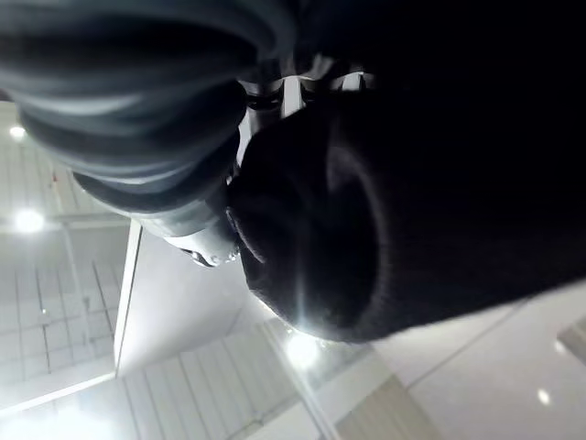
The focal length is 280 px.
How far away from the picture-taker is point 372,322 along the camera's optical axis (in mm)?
64

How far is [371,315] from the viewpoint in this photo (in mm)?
63

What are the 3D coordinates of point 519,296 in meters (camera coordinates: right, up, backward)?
(0.046, -0.013, -0.054)

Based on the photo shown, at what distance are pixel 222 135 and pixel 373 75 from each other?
0.133ft

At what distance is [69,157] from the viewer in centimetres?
5.1

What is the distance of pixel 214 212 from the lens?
8.6 cm

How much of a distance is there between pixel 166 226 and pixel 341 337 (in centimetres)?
6.0

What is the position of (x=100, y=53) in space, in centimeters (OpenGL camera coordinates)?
(-2.6, 2.4, -3.8)

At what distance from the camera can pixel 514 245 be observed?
2.00 inches

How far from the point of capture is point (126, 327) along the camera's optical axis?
89.4 centimetres

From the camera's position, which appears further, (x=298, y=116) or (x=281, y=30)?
(x=298, y=116)

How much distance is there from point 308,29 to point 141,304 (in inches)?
36.81

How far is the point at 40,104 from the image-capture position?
44 millimetres

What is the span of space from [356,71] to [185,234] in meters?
0.07

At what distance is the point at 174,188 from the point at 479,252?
0.221 feet

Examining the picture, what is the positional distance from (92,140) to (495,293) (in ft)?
0.27

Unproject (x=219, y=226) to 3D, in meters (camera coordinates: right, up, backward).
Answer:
(-0.023, 0.001, -0.097)

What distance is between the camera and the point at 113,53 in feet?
0.12

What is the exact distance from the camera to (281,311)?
83 mm

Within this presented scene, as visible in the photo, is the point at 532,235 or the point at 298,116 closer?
the point at 532,235

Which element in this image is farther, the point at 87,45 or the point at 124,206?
the point at 124,206
